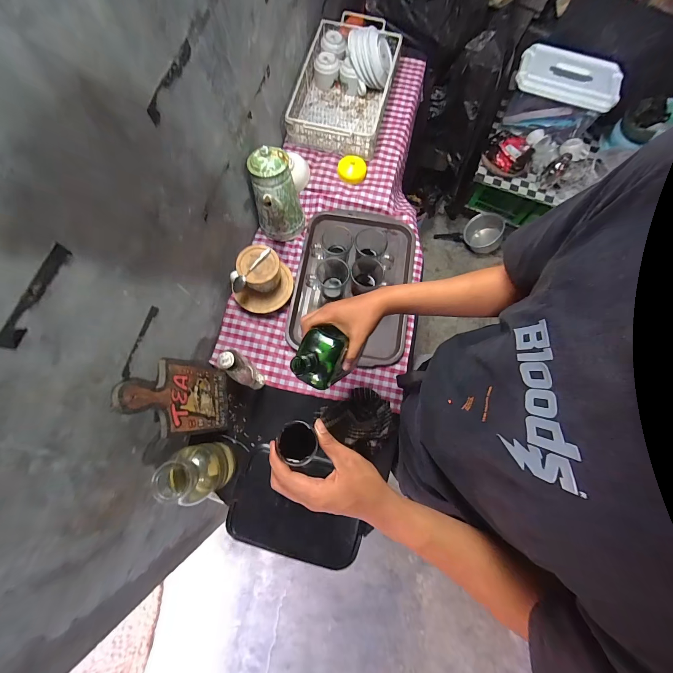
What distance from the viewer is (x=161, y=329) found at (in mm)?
541

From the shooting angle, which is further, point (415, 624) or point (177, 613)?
point (177, 613)

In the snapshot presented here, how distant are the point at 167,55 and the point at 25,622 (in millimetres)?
801

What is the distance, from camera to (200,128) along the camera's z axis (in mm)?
517

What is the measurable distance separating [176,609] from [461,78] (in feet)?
8.318

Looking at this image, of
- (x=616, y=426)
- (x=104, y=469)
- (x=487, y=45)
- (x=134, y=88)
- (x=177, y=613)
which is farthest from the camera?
(x=177, y=613)

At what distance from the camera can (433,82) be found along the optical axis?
1089 mm

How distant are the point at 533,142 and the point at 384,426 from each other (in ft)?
4.794

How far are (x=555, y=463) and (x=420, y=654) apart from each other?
1580 mm

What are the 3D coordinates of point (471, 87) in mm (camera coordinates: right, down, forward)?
(483, -895, 1060)

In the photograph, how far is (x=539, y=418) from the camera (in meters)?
0.229

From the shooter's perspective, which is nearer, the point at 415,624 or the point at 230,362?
the point at 230,362

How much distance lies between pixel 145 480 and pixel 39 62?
641 mm

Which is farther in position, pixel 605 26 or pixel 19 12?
pixel 605 26

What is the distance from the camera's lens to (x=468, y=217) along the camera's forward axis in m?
1.697

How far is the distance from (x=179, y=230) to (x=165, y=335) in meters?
0.196

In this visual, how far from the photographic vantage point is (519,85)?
1271 mm

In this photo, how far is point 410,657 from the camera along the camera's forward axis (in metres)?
1.200

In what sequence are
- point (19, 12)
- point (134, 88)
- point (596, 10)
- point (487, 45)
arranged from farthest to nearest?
point (596, 10)
point (487, 45)
point (134, 88)
point (19, 12)

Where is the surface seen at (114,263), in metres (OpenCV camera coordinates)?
(-0.305, -0.099, 0.404)

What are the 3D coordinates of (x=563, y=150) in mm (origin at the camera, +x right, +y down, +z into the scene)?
(980, -804, 1276)

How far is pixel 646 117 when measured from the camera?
1185 millimetres

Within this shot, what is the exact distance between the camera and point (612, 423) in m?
0.180
